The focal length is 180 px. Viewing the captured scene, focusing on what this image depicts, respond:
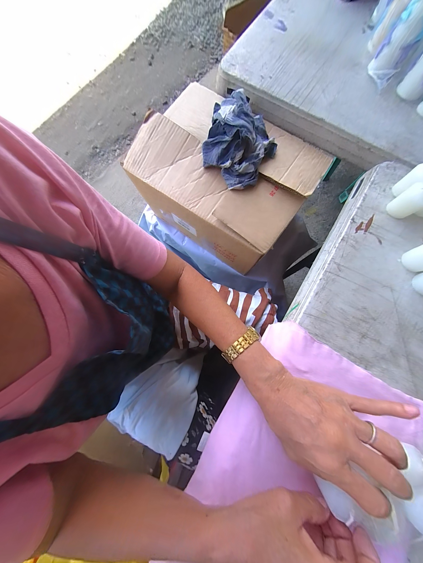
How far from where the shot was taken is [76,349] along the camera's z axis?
0.165 metres

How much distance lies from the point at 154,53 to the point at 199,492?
300.0 centimetres

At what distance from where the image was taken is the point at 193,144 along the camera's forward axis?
382 mm

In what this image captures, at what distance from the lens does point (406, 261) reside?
0.289 meters

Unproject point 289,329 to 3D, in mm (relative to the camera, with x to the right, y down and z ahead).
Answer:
(116, 71, 271)

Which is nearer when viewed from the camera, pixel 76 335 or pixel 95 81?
pixel 76 335

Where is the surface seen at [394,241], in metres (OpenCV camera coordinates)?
(0.298, -0.066, 0.298)

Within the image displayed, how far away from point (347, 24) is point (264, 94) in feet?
1.011

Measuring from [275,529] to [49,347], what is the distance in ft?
0.819

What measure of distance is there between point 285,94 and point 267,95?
0.120ft

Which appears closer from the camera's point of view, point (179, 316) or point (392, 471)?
point (392, 471)

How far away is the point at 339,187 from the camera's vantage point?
48.50 inches

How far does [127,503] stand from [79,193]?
321 mm

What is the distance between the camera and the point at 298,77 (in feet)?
1.268

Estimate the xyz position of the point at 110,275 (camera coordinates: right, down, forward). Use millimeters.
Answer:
(-108, -7, 197)

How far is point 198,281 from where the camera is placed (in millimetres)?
278

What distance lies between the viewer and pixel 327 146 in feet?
1.275

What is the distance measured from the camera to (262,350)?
0.236 m

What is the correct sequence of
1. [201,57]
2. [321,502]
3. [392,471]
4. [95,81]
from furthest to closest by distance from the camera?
[201,57] > [95,81] > [321,502] > [392,471]

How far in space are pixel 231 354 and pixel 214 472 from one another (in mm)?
146

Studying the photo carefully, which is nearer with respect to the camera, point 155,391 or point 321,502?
point 321,502

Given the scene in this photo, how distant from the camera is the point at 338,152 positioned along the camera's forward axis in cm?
38.6

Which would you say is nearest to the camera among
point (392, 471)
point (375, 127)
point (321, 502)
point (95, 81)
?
point (392, 471)
